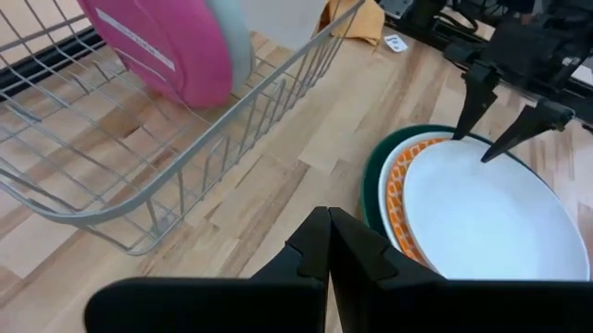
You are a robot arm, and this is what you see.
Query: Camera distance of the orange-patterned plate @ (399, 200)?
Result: 31.3 cm
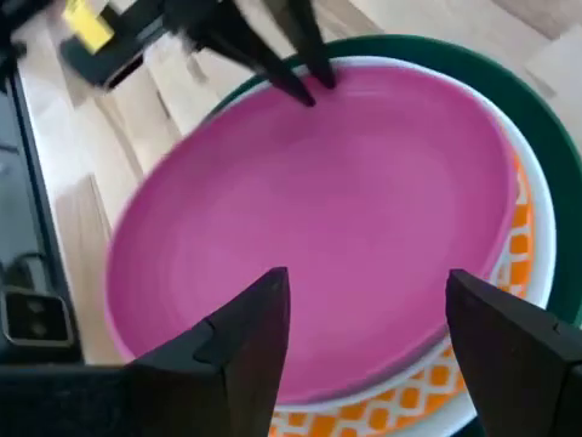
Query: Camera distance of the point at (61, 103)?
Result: 44.6 cm
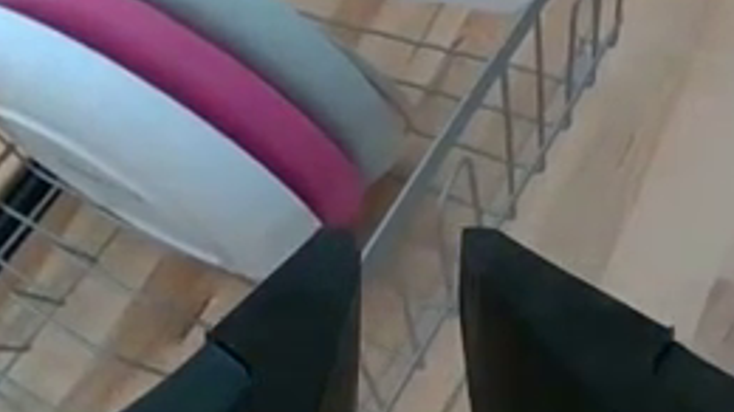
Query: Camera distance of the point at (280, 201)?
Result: 35.0 cm
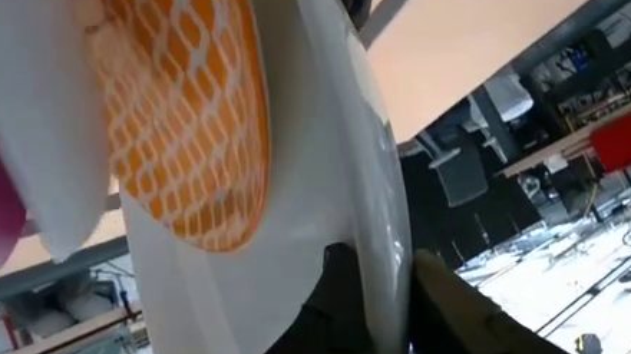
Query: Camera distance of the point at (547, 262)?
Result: 428.5 cm
